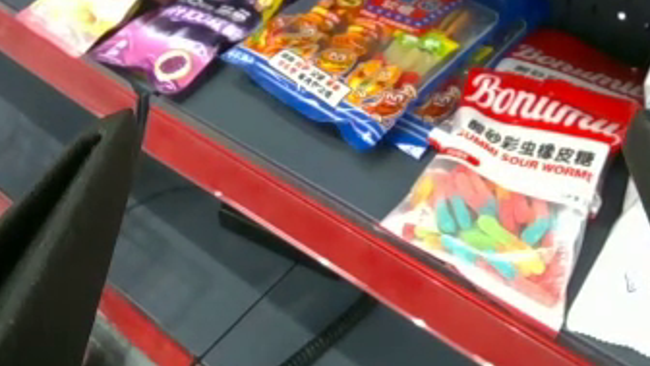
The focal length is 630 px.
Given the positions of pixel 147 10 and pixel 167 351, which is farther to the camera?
pixel 167 351

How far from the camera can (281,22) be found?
1.794 feet

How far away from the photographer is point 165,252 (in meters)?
0.96

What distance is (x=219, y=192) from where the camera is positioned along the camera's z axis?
0.51 metres

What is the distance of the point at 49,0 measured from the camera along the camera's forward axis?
639 mm

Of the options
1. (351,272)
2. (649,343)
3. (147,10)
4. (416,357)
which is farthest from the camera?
(416,357)

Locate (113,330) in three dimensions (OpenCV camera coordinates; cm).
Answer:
(-31.1, 21.7, 97.7)

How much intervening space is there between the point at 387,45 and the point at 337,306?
459 mm

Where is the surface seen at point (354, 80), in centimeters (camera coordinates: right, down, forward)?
(2.4, -7.8, 48.6)

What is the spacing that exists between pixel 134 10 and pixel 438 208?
0.37m

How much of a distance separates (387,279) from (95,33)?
36.6cm

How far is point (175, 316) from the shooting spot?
0.89m

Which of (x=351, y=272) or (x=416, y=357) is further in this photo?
(x=416, y=357)

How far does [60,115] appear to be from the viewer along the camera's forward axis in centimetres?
114.0

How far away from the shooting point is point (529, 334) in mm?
386

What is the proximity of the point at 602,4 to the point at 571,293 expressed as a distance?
29.1 cm

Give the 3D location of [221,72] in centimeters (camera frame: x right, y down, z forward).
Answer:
(-8.7, -9.6, 55.5)

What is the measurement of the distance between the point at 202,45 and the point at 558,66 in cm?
30.3

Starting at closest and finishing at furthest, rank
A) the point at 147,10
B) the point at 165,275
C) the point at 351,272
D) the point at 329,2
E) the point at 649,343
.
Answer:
1. the point at 649,343
2. the point at 351,272
3. the point at 329,2
4. the point at 147,10
5. the point at 165,275

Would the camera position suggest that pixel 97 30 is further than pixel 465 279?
Yes

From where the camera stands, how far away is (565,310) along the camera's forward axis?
0.39 metres

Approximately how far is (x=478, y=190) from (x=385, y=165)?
0.257 ft

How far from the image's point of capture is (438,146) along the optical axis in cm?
47.6
